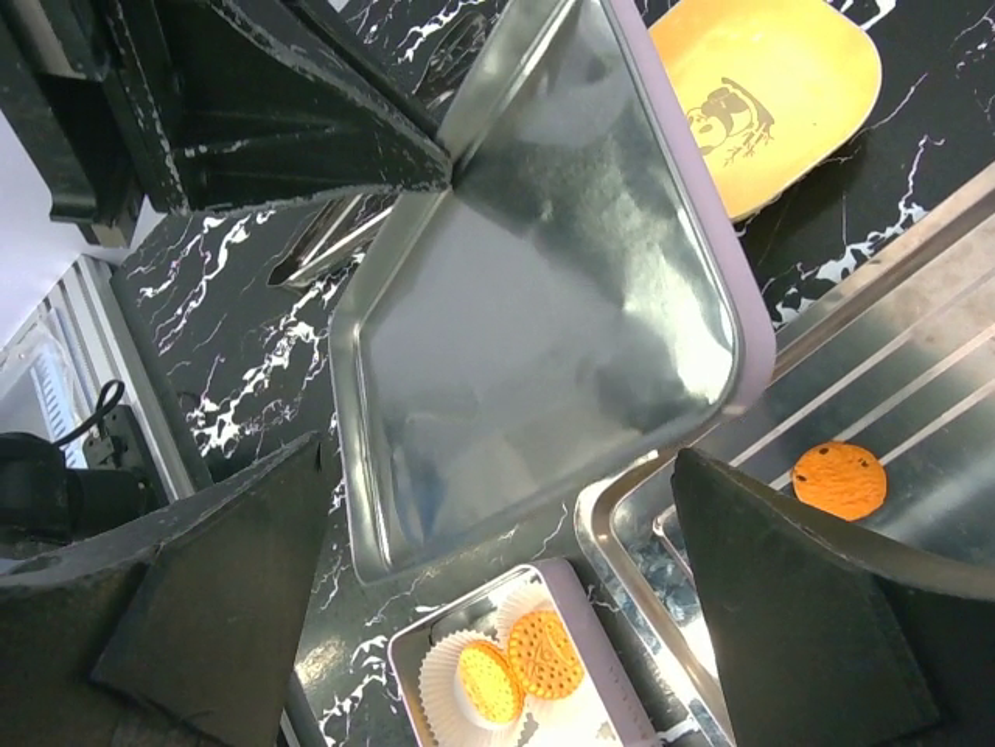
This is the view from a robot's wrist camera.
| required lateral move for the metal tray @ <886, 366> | right |
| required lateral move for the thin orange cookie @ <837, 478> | right |
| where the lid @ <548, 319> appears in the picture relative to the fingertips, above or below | above |
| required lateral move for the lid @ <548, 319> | right |
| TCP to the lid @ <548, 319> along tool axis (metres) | 0.026 |
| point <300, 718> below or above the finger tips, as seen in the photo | below |
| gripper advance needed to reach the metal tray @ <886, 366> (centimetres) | 13.3 |
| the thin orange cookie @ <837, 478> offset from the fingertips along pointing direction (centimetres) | 8.4 |
